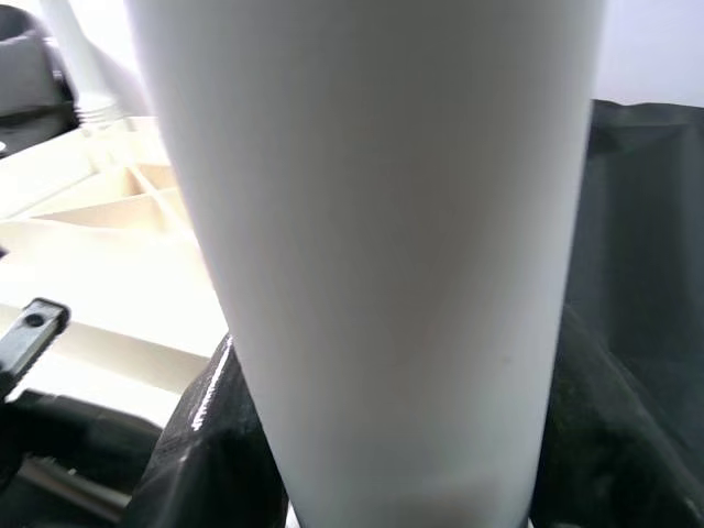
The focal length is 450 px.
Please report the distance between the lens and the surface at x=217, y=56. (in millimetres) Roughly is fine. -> around 44 mm
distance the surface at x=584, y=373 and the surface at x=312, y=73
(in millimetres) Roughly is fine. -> around 52 mm
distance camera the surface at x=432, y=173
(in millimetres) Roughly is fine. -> around 48 mm
